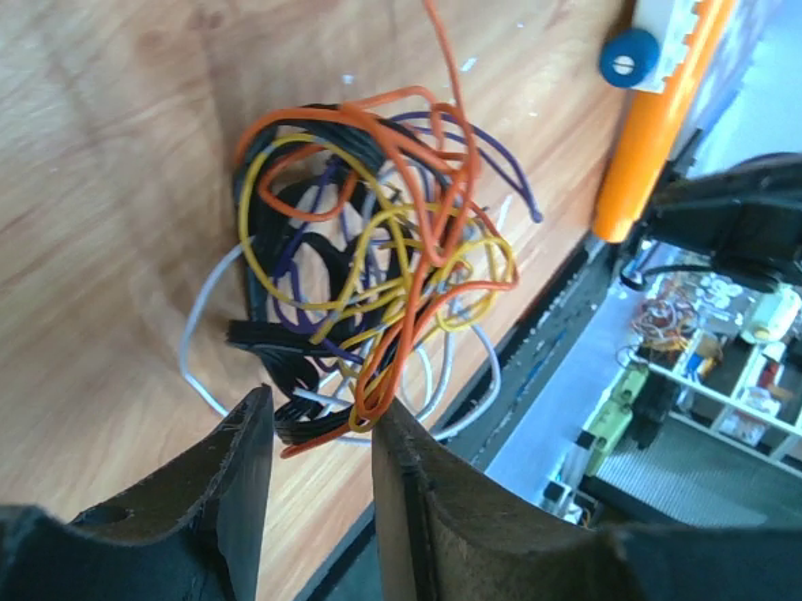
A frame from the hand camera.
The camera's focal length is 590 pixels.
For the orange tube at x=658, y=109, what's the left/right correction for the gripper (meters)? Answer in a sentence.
The arm's lateral step to align the jaws with the orange tube at x=658, y=109 is 0.207 meters to the right.
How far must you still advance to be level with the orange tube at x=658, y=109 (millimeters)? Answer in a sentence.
Moving straight along its axis, the tool tip reaches the level of the orange tube at x=658, y=109 after 256 millimeters.
